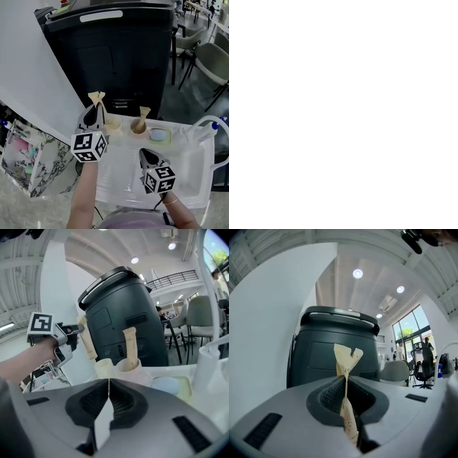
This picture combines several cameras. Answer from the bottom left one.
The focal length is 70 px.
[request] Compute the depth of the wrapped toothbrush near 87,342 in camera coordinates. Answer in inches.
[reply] About 10.5 inches from the camera.
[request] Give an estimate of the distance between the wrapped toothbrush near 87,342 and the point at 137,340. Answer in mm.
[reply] Roughly 277 millimeters.
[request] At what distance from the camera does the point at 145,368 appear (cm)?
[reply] The depth is 25.3 centimeters.
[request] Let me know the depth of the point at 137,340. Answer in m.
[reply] Depth: 0.384 meters.
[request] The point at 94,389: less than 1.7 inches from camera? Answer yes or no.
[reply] No.
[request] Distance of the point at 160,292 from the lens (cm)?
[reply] Depth: 348.0 centimeters.
